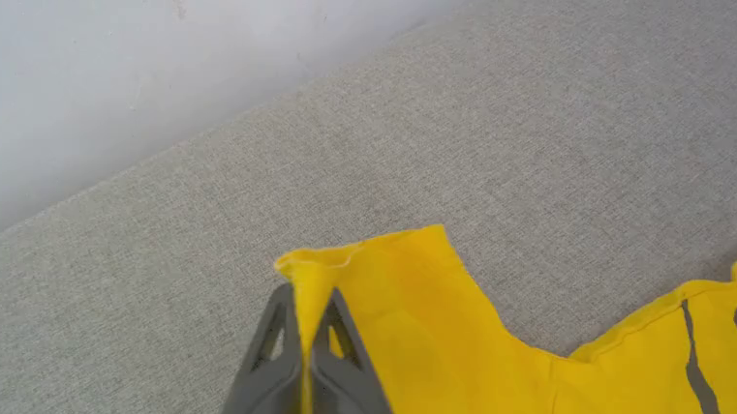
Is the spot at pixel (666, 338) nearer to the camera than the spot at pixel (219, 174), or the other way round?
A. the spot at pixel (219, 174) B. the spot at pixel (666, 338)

B.

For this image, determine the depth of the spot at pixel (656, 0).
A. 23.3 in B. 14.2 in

B.

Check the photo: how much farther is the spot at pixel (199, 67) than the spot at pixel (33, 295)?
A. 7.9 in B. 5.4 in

B.

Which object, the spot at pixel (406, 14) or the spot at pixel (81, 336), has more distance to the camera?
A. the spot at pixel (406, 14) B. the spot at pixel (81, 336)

A.

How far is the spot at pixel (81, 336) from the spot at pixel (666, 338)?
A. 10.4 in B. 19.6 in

A.

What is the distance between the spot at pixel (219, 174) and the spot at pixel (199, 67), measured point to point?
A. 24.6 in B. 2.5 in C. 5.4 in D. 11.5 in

C.

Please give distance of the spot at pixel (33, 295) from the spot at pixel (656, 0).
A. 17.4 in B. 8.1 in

A.

